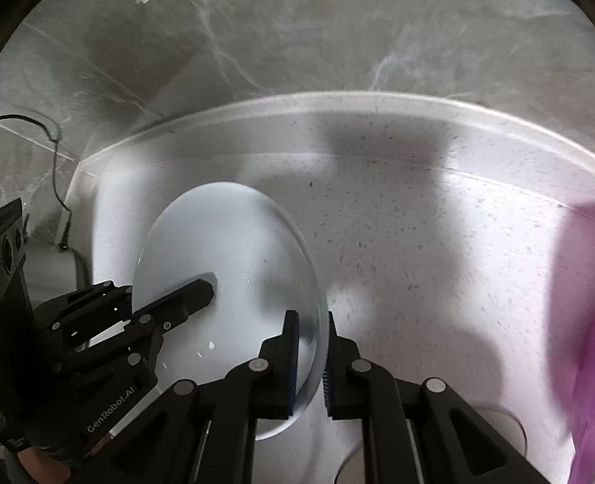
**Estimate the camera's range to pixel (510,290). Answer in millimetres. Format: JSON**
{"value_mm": 127}

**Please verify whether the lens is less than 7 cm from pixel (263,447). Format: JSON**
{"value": false}

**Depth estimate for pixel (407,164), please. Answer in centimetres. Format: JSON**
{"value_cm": 17.5}

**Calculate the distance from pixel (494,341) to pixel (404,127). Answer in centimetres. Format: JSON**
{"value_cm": 16.4}

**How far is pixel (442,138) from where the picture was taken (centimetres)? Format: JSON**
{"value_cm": 13.5}

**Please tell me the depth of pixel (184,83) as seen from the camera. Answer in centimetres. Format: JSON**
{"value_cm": 15.4}

